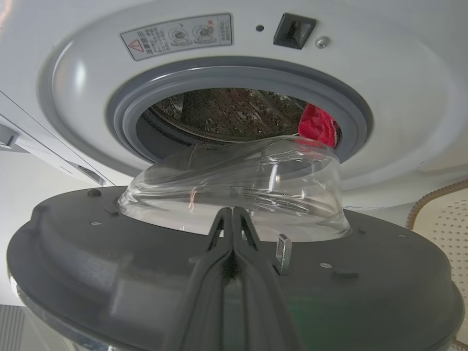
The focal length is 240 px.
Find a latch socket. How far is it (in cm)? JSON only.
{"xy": [296, 30], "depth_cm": 15.8}
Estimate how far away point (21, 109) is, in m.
0.254
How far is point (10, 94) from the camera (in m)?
0.227
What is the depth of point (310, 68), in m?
0.188
